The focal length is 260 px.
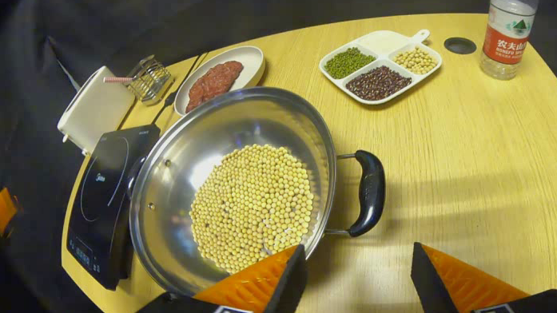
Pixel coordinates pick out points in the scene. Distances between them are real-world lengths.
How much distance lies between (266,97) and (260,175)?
112mm

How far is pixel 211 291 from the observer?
0.102 metres

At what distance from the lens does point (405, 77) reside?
304 millimetres

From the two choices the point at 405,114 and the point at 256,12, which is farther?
the point at 256,12

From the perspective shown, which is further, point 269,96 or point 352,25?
point 352,25

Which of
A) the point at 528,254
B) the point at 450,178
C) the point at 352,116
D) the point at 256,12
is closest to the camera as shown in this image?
the point at 528,254

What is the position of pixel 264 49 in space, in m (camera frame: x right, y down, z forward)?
(-0.046, -0.277, 0.551)

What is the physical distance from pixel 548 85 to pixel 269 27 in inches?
24.22

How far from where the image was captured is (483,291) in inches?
2.62

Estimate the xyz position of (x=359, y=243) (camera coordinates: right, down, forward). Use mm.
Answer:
(73, 97, 228)

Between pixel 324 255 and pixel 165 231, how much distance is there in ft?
0.734

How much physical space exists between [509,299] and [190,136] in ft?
1.256

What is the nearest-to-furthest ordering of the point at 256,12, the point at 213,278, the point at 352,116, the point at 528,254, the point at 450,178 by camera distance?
1. the point at 528,254
2. the point at 450,178
3. the point at 213,278
4. the point at 352,116
5. the point at 256,12

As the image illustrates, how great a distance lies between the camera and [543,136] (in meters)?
0.176

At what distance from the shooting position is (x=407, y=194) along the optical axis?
23.0 centimetres

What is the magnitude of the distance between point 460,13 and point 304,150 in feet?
1.593

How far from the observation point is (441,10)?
0.389 metres

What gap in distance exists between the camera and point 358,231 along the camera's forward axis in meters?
0.183

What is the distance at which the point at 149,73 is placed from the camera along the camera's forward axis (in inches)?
23.26

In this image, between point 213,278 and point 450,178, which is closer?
point 450,178

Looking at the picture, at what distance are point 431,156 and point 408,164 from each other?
0.028 m

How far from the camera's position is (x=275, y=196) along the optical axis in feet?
1.017

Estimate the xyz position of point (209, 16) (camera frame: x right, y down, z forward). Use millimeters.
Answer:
(-216, -408, 582)
